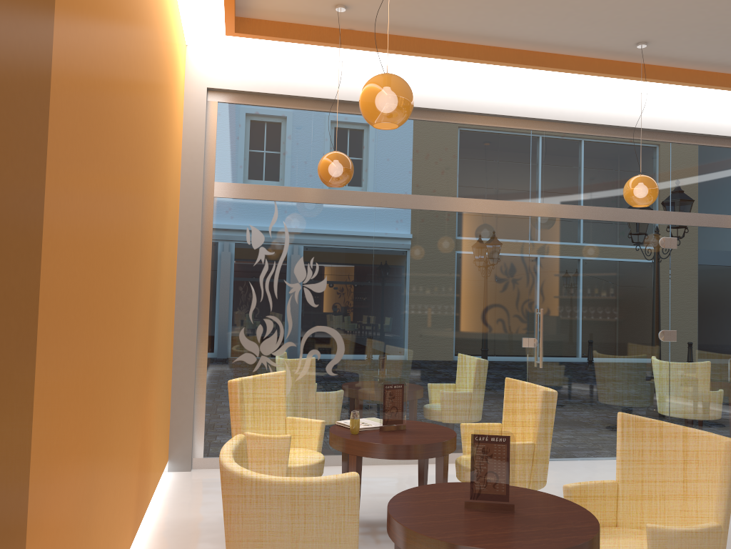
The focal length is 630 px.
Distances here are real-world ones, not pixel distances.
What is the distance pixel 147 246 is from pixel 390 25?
3.08 metres

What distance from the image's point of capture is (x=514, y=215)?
650 cm

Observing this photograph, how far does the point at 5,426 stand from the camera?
156 centimetres

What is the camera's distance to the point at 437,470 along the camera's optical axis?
408 centimetres

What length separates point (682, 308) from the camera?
6.85 metres

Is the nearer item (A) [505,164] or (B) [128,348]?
(B) [128,348]

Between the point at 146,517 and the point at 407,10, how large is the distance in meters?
4.42

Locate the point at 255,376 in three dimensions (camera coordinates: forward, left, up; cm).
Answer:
(470, 82, -76)

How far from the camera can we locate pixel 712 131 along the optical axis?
6911 millimetres

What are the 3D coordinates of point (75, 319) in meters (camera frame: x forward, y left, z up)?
(2.20, 1.01, -0.15)

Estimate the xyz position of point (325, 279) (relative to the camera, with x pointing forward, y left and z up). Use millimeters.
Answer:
(6085, 388, -51)

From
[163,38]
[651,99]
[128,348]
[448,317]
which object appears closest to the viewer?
[128,348]

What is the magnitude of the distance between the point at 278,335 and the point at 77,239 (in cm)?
386

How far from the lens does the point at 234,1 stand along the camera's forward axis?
492 centimetres

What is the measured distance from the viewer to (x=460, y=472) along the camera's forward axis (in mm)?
4326

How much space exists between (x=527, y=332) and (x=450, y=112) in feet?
7.75

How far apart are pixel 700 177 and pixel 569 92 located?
5.93 feet

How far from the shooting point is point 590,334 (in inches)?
261

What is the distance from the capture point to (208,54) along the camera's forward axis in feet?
19.2

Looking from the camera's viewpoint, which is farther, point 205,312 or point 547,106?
point 547,106

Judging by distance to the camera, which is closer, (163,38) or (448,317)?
(163,38)

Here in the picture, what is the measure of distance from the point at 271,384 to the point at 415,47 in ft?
10.8

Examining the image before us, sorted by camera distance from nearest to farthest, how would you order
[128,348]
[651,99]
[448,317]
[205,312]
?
[128,348]
[205,312]
[448,317]
[651,99]
